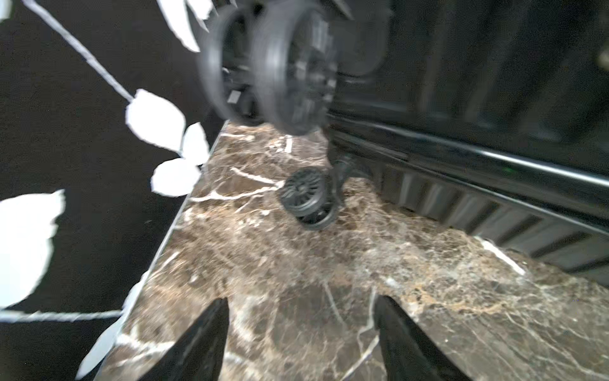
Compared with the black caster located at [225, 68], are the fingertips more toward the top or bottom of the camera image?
bottom
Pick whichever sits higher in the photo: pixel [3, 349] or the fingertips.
the fingertips
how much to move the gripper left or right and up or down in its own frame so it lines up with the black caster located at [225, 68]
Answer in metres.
left 0.038 metres, up 0.089 metres
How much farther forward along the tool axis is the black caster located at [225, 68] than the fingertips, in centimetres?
6.0 centimetres
